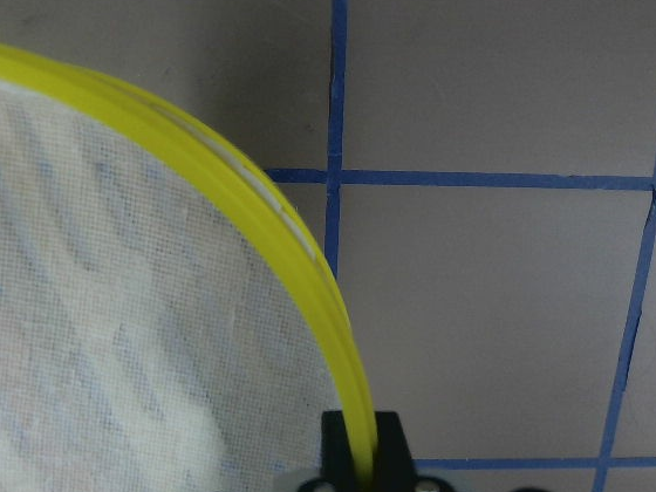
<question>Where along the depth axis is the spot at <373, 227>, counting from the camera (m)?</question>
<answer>The spot at <373, 227> appears at a camera distance of 0.392m.</answer>
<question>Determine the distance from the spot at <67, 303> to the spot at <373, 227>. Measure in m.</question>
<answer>The spot at <67, 303> and the spot at <373, 227> are 0.262m apart.</answer>
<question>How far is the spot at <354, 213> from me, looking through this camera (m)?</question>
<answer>In this image, the depth of the spot at <354, 213> is roughly 0.388m.</answer>
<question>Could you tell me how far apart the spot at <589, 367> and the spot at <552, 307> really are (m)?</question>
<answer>Going straight from the spot at <589, 367> to the spot at <552, 307> covers 0.064m.</answer>
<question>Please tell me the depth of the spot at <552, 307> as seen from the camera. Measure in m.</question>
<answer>The estimated depth of the spot at <552, 307> from the camera is 0.417m.</answer>
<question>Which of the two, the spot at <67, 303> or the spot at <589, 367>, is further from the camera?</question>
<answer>Checking the spot at <67, 303> against the spot at <589, 367>, the farther from the camera turns out to be the spot at <589, 367>.</answer>
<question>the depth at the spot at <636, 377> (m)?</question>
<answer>The camera sees the spot at <636, 377> at a depth of 0.439m.</answer>
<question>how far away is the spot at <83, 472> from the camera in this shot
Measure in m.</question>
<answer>Looking through the camera, the spot at <83, 472> is about 0.165m away.</answer>
